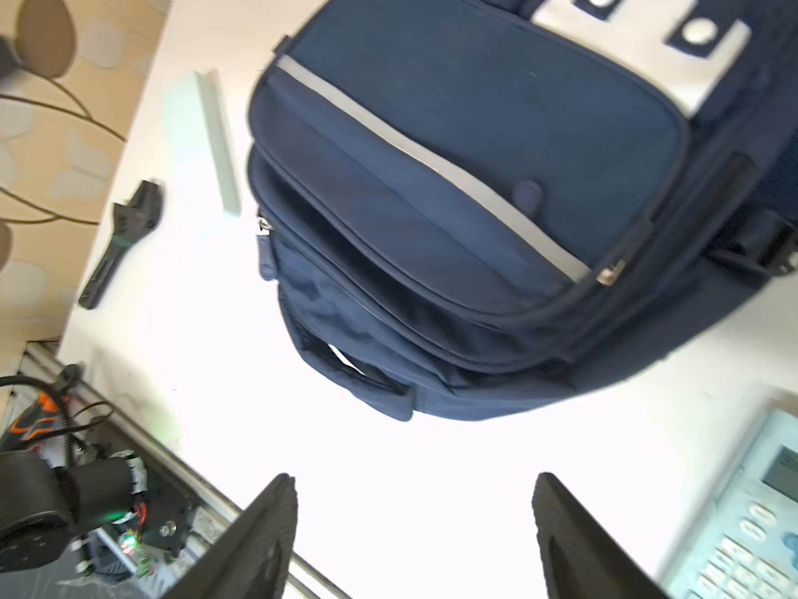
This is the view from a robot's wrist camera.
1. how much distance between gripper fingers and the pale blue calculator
257mm
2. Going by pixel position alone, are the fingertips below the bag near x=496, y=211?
yes
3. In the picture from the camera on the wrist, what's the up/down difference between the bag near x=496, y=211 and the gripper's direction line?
up 42mm
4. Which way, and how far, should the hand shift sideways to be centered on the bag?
right 49mm
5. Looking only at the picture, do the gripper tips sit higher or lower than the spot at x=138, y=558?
higher
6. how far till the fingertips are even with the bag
125mm
